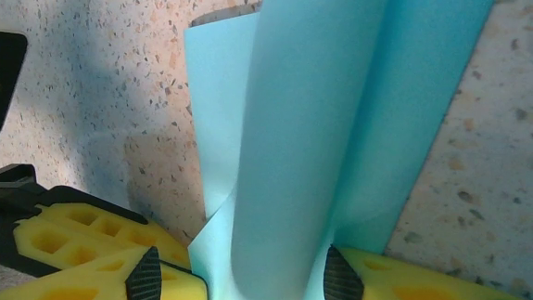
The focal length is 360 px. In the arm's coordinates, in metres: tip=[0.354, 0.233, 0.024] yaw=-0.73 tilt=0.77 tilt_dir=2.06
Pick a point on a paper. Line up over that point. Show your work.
Paper: at (310, 89)
Going straight down, the gripper lands at: (251, 259)
Offset right in the picture ≈ 0.015 m
Offset up in the picture ≈ 0.045 m
Picture right, in the arm's axes = (cos(yaw), sin(yaw)) = (cos(-0.73), sin(-0.73)) = (0.745, -0.667)
Picture up, in the arm's axes = (-sin(yaw), cos(yaw)) = (0.667, 0.745)
Move = offset right · picture right + offset up · picture up = 0.015 · (0.745, -0.667) + 0.045 · (0.667, 0.745) = (0.041, 0.024) m
New position = tip + move = (0.354, 0.233) + (0.041, 0.024) = (0.395, 0.257) m
Distance to move = √(0.041² + 0.024²) = 0.048 m
Lined up before moving (within 0.02 m)? 0.048 ≥ 0.02, so no
